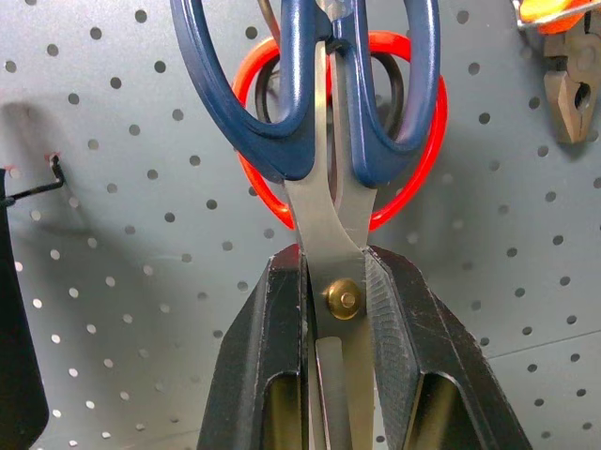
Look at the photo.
> Need depth of the red-handled scissors at (425, 159) from the camera. Give it in centimetres. Answer in JSON.
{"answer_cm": 15}
> Need the closer of point (74, 382) and point (531, 255) to the camera. Answer in JSON.
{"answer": "point (531, 255)"}
> What's the z-distance of point (560, 397) from the camera? Give it in centimetres. Answer in JSON.
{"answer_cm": 23}
